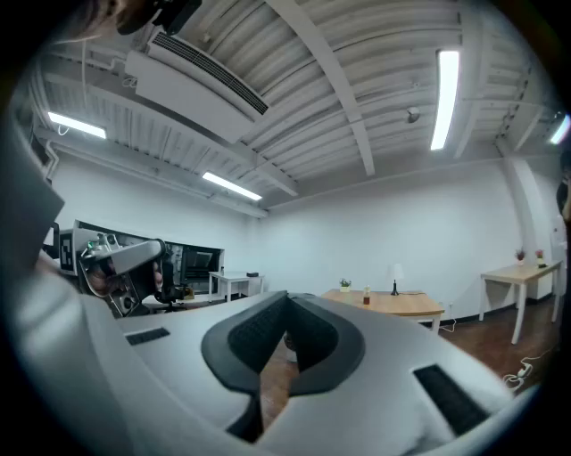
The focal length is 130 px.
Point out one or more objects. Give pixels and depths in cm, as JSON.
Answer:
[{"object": "table", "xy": [393, 306], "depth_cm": 72.7}, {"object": "cup", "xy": [367, 297], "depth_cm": 89.3}]

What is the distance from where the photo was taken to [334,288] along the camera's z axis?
6.323 feet

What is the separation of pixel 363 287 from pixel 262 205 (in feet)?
8.70

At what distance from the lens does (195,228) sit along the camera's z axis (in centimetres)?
250.0

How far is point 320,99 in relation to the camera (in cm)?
102.7

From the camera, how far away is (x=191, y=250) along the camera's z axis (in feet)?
8.46

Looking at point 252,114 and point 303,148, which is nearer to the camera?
point 252,114

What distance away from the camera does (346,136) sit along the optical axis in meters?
1.48

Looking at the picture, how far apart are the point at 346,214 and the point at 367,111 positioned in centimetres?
140.3

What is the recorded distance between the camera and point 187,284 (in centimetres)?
239.4

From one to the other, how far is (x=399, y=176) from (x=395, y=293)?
1502 mm

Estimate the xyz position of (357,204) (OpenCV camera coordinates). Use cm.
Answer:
(108.8, -29.5, 190.0)

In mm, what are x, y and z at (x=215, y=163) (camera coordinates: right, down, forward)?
(-1188, -1034, 2062)

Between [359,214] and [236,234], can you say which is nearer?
[359,214]

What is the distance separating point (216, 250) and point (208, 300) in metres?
1.11

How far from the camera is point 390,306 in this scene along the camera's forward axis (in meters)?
0.74

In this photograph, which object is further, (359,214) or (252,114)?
(359,214)

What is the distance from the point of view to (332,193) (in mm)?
2213
